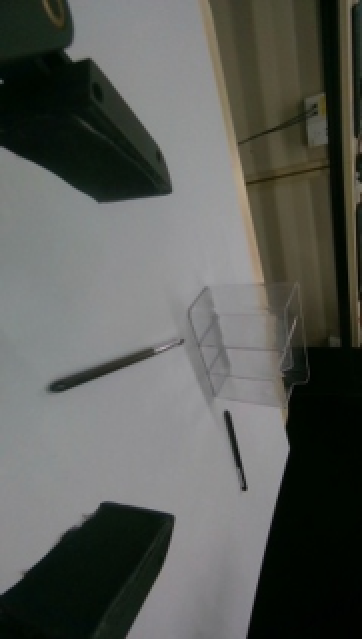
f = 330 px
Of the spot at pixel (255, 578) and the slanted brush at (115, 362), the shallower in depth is the slanted brush at (115, 362).
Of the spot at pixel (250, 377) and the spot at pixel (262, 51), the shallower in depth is the spot at pixel (250, 377).
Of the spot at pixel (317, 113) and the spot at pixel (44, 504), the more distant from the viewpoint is the spot at pixel (317, 113).
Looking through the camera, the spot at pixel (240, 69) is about 121.1 centimeters away.
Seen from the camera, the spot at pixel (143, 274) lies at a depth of 27.9 centimeters.
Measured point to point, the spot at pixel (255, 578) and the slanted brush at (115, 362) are 51.4 centimeters apart.
